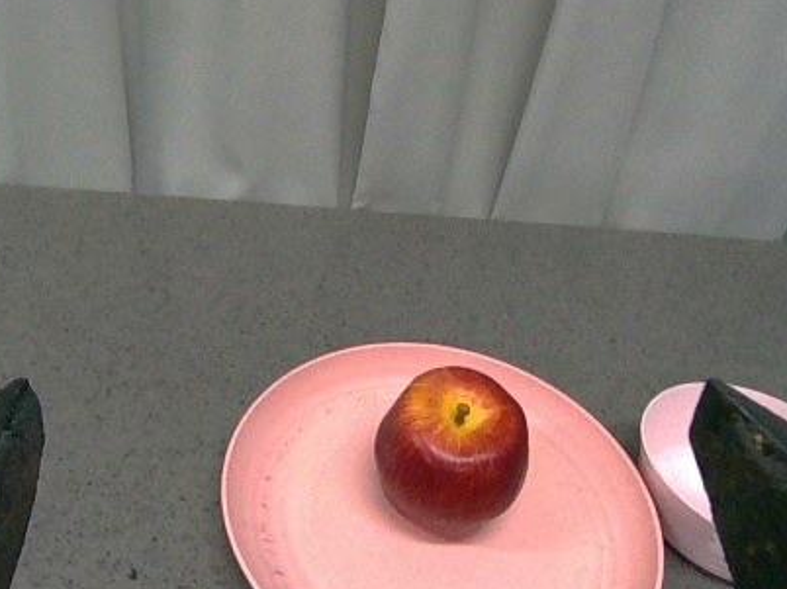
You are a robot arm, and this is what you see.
* **distance from fingertips to the apple:** 29.7 cm
